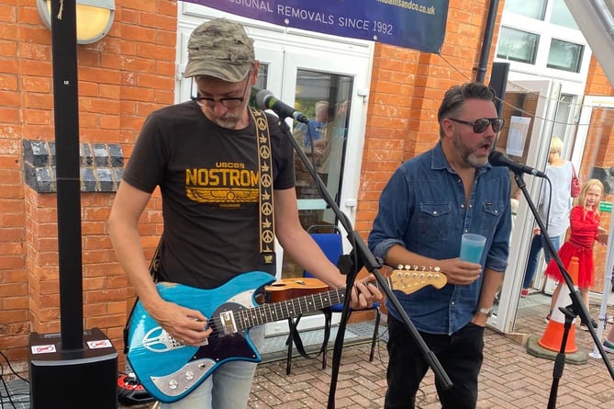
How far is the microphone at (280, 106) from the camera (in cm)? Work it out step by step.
Edges: (255, 95), (307, 119)
Real size across the view ≈ 21.9 cm
Size in the image = √((307 − 255)² + (119 − 95)²) = 57 px
Focal length ≈ 520 px
Distance = focal length × real size ÷ size in the image = 520 × 21.9 ÷ 57 = 199.8 cm
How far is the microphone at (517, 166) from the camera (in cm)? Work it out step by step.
Edges: (489, 155), (546, 175)
Real size across the view ≈ 30.9 cm
Size in the image = √((546 − 489)² + (175 − 155)²) = 60 px
Distance = focal length × real size ÷ size in the image = 520 × 30.9 ÷ 60 = 267.8 cm
